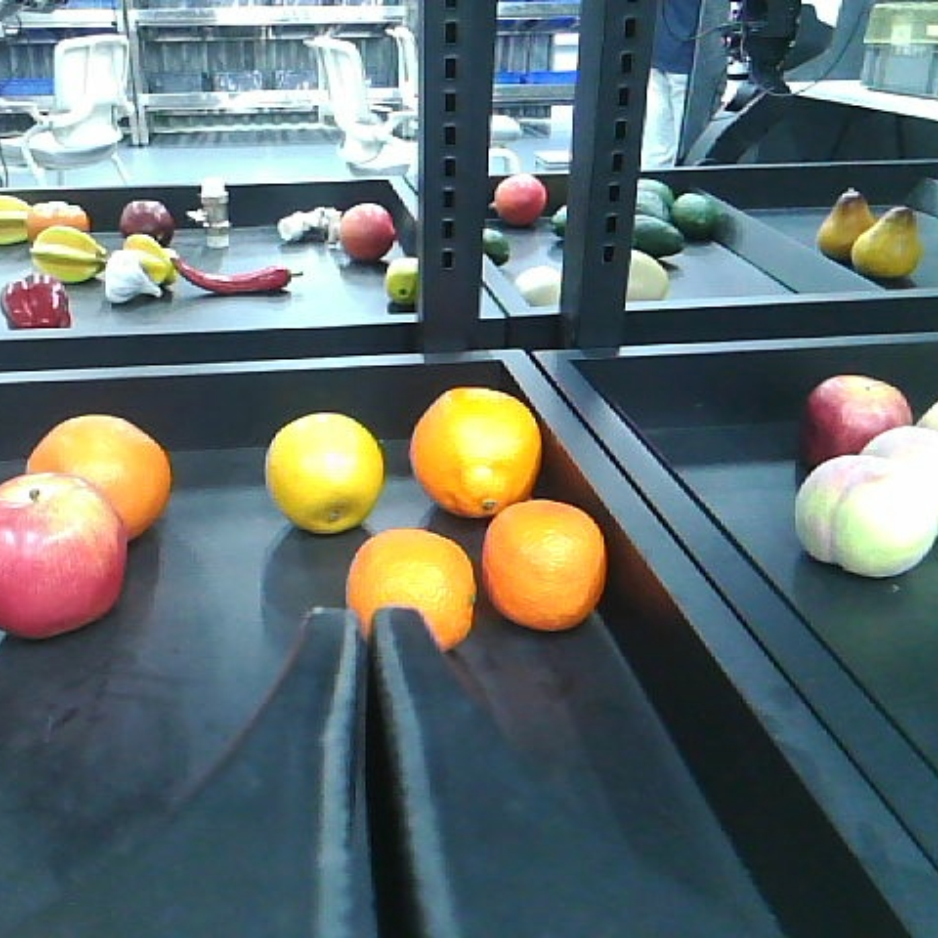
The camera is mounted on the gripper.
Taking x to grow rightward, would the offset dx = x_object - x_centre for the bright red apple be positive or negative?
negative
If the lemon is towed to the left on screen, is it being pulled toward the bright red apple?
yes
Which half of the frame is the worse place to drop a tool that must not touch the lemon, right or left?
left
